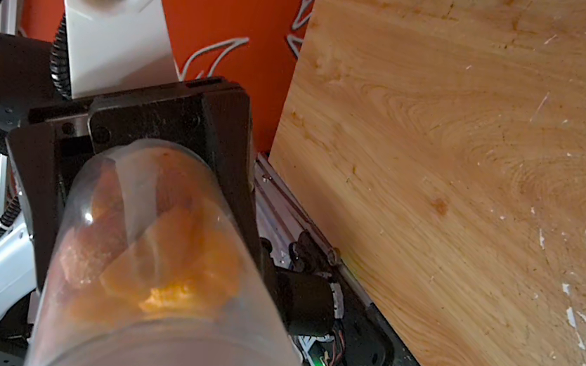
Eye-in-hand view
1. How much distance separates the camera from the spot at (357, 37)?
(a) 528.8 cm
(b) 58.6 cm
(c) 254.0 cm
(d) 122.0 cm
b
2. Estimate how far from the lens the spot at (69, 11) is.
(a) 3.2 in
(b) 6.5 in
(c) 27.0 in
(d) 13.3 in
b
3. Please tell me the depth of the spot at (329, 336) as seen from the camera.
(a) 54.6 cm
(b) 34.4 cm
a
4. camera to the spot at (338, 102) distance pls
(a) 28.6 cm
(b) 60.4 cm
b
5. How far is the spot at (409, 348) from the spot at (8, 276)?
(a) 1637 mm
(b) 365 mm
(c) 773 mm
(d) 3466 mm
b
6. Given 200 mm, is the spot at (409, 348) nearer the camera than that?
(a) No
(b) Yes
a
